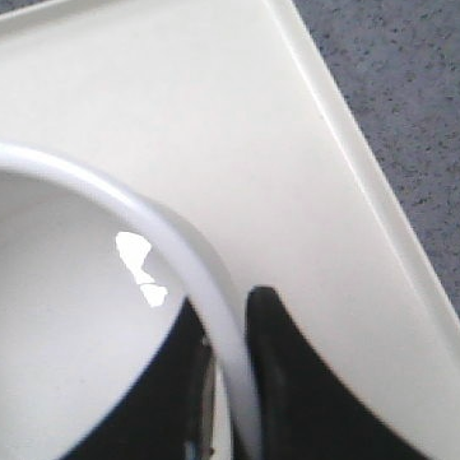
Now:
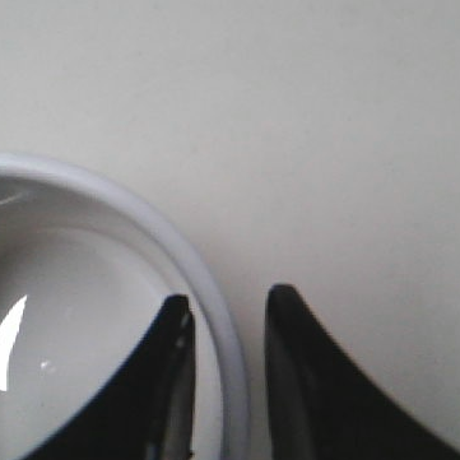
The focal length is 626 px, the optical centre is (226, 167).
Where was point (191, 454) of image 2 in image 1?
on the gripper
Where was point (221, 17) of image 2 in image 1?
[78, 62]
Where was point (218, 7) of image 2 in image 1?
[74, 56]
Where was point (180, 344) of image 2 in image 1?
on the gripper
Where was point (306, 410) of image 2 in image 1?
on the gripper
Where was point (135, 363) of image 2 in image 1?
on the gripper
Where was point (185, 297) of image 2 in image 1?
on the gripper
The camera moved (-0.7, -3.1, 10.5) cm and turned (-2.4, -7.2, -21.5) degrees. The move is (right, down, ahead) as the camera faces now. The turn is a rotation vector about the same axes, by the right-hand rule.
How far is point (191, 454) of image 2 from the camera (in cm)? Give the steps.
Same point in image 1: it moves with the camera, so can't triangulate
Depth by eye ≈ 9.4 cm
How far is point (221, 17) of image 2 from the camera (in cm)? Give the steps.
Same point in image 1: (78, 62)
Lens distortion: small
Corrected for the turn = (78, 62) rotated by (2.4, 7.2, 21.5) degrees = (209, 5)
Shift in x = 209 − 221 = -12 px
Pixels from centre = 209 − 226 = -17 px
Depth = (focal length × move right − pixels from centre × move ahead) / shift = (626 × (-0.7) − (-17) × 10.5) / (-12) = (-438.2 − (-178.5)) / (-12) = -259.7 / (-12) = 21.6 cm
